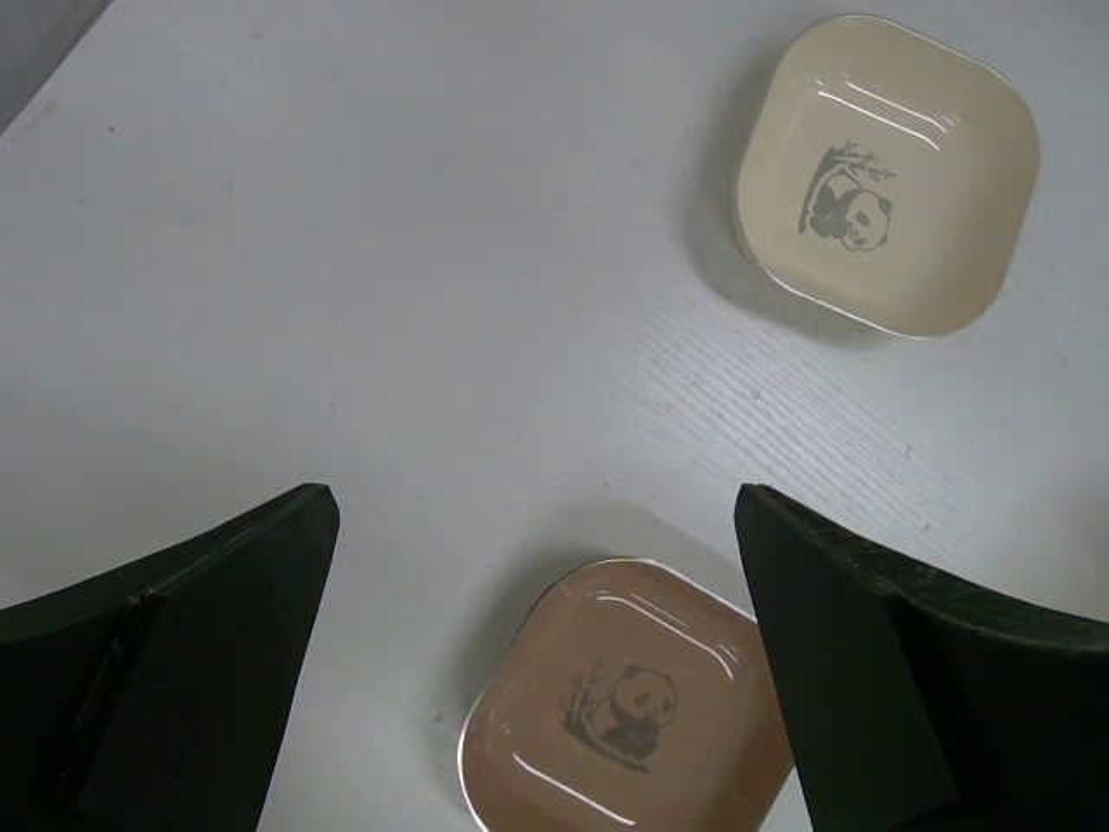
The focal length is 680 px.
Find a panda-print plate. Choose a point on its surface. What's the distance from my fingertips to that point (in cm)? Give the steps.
Where the fingertips would meet: pixel (532, 499), depth: about 14.9 cm
Panda-print plate: pixel (891, 160), depth: about 35.4 cm
Ahead = object depth - fingertip depth = 35.4 - 14.9 = 20.5 cm
Right of the fingertips: about 18.1 cm
Down from the fingertips: about -15.6 cm
Straight-line distance = sqrt(ahead^2 + right^2 + down^2) = sqrt(20.5^2 + 18.1^2 + (-15.6)^2) = 31.5 cm
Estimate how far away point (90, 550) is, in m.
0.31
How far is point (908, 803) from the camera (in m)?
0.08
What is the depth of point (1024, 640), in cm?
6.4
